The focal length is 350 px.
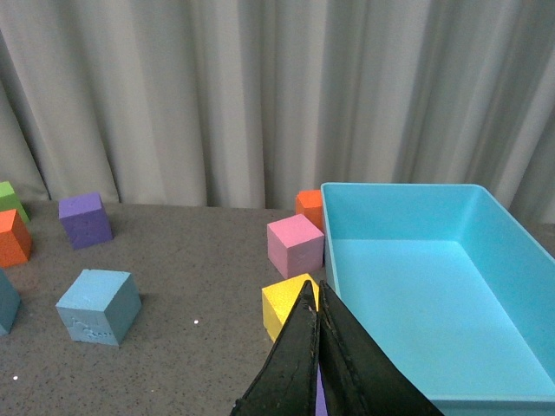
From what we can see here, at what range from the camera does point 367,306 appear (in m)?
0.449

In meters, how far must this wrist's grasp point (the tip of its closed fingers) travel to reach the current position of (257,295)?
0.379

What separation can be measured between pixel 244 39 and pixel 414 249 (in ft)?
1.360

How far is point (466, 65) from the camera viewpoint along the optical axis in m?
0.547

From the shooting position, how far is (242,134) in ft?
1.920

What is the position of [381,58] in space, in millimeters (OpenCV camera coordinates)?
(165, -247, 550)

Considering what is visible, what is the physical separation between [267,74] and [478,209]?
0.394m

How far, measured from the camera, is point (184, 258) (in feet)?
1.754

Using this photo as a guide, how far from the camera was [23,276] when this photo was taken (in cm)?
50.0

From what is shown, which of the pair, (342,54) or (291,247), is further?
(342,54)

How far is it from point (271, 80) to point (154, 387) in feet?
1.570

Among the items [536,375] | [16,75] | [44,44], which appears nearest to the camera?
[536,375]

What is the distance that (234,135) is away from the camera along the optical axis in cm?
59.1

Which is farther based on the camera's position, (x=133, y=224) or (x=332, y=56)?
(x=133, y=224)

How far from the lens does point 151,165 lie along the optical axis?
0.632m

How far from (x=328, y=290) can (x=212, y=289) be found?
409 millimetres

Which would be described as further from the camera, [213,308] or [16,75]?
[16,75]

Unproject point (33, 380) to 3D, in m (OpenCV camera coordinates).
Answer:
(-0.261, 0.179, 0.365)

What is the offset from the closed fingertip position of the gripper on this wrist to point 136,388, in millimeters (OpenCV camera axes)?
(-155, 161, 255)

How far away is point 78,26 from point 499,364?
72.3cm

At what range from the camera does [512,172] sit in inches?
23.96

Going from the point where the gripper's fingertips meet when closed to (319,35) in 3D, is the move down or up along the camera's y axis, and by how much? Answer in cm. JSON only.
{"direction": "up", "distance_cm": 28.2}

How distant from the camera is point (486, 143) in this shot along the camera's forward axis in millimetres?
618

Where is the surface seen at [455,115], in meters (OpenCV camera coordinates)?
(0.304, -0.166, 0.587)

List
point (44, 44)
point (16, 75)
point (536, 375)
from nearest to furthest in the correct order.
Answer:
point (536, 375) < point (44, 44) < point (16, 75)

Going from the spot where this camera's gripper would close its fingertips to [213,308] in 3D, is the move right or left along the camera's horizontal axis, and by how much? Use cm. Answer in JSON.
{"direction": "left", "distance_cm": 9.1}

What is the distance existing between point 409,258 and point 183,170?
41.4 centimetres
